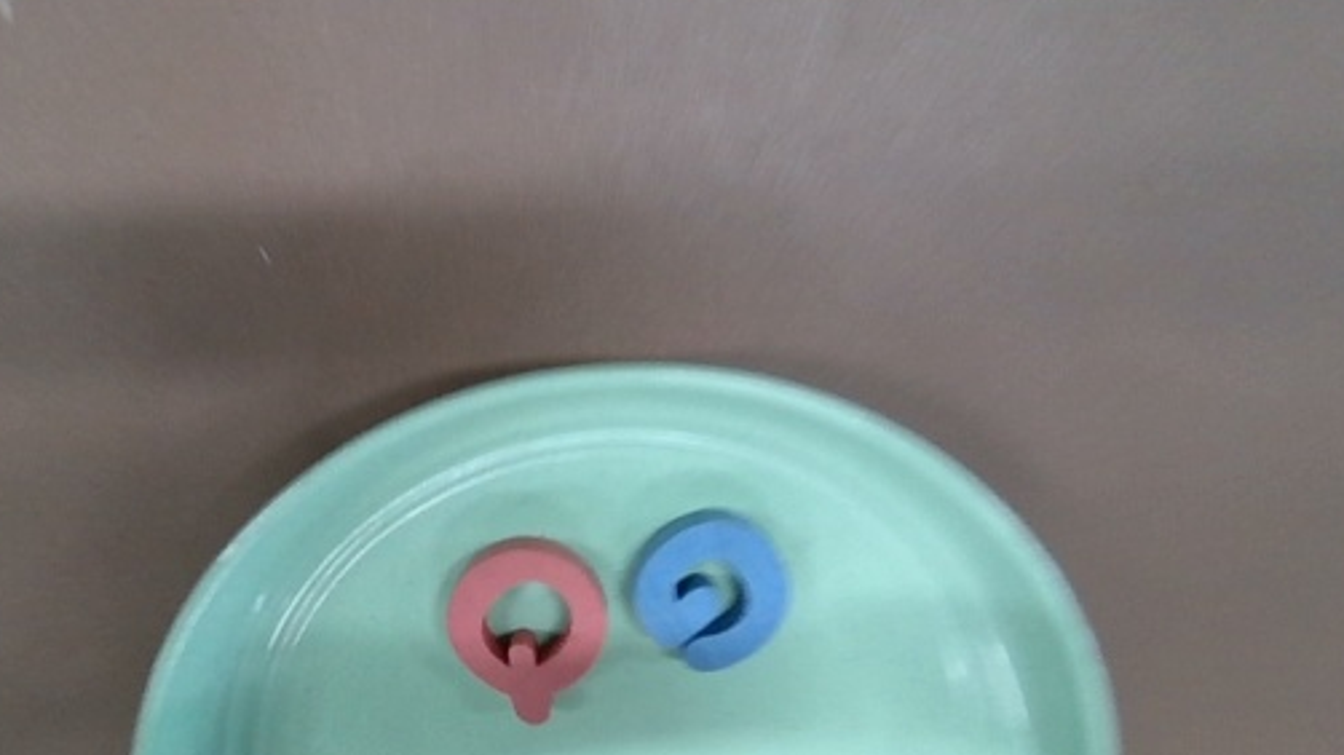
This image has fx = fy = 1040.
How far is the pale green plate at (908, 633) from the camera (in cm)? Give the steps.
Physical span: about 19.2 cm
Edge pixels: (135, 741), (1117, 741)
Span in the image = 1117 - 135 = 982 px
Distance = focal length * physical span / span in the image = 1040 * 19.2 / 982 = 20.3 cm
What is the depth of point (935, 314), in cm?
20.4
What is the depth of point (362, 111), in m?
0.19
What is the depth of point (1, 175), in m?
0.19
